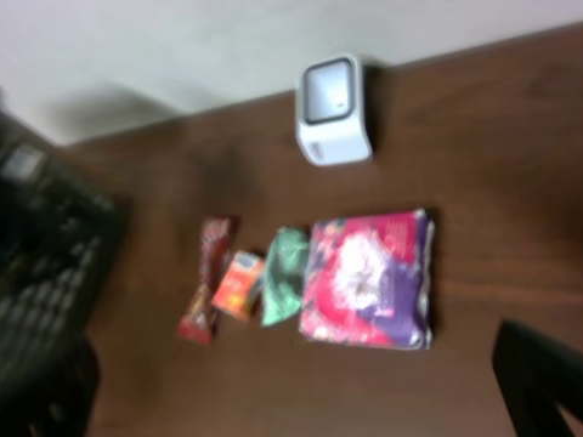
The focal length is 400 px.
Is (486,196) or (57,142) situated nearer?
(486,196)

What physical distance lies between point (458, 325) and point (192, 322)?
0.320 meters

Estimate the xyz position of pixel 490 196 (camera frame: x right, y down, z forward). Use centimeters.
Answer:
(21.1, -2.4, 42.1)

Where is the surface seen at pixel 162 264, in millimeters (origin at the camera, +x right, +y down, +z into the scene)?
(-202, 71, 612)

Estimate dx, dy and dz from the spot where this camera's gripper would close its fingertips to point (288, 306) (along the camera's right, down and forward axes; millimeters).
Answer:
(-2, 64, 349)

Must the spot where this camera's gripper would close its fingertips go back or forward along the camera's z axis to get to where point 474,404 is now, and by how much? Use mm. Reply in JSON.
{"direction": "forward", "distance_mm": 255}

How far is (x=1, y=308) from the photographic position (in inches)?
20.93

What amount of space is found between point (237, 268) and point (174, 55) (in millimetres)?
358

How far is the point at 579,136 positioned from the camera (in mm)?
405

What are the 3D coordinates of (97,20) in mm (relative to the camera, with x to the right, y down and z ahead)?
(-286, -293, 570)

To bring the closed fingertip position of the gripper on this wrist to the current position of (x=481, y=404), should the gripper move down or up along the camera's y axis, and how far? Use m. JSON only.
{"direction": "down", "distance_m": 0.129}

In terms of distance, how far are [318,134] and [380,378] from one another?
0.287m

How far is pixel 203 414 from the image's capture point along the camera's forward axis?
46.8 centimetres

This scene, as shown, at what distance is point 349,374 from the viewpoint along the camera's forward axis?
0.410 metres

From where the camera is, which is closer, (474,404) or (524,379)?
(524,379)

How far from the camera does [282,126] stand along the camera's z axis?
61.6cm

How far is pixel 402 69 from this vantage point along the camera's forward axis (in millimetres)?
551

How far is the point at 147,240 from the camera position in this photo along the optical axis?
25.63 inches

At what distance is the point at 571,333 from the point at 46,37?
79.5 centimetres

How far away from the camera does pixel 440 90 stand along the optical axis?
1.666 ft

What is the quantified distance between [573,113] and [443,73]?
161mm

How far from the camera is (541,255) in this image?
0.375 metres

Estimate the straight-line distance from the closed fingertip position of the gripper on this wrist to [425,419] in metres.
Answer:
0.330

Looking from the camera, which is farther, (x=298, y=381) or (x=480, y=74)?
(x=480, y=74)

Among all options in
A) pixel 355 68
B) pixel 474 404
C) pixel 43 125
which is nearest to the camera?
pixel 474 404

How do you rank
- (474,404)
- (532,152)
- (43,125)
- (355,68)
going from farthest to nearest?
1. (43,125)
2. (355,68)
3. (532,152)
4. (474,404)

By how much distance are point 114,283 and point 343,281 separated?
428 millimetres
